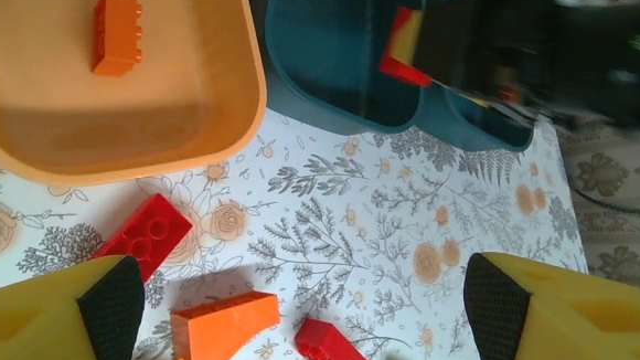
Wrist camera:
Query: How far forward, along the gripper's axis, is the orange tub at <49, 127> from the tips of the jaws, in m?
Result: Estimated 0.16 meters.
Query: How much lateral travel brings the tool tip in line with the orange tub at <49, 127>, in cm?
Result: Roughly 15 centimeters to the left for the orange tub at <49, 127>.
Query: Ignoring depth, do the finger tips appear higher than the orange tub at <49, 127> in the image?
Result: No.
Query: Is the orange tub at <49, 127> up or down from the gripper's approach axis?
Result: For pointing at the orange tub at <49, 127>, the required vertical shift in the gripper frame is down.
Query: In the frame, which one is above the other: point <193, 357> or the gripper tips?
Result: The gripper tips appear above point <193, 357> in the frame.
